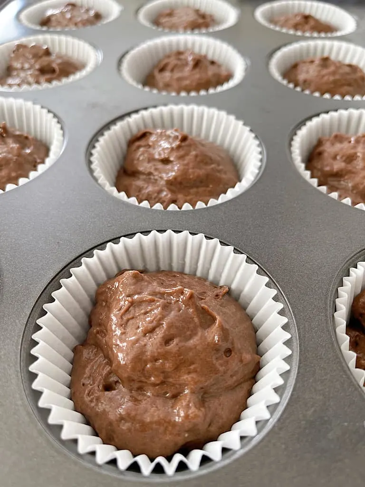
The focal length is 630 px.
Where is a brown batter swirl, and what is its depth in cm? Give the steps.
Location: (163, 362)
Opposite edges: (101, 438), (225, 286)
Span in pixels = √((225 − 101)² + (438 − 286)²) = 196 px
True span ≈ 5.0 cm
Depth = focal length × true span ÷ span in pixels = 630 × 5.0 ÷ 196 = 16.1 cm
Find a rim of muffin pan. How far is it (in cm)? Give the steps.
Location: (133, 466)
Opposite edges: (22, 370), (295, 374)
Span in pixels = √((295 − 22)² + (374 − 370)²) = 273 px
True span ≈ 6.6 cm
Depth = focal length × true span ÷ span in pixels = 630 × 6.6 ÷ 273 = 15.2 cm
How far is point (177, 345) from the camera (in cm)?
15.9
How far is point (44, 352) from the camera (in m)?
0.159
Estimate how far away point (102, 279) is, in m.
0.182
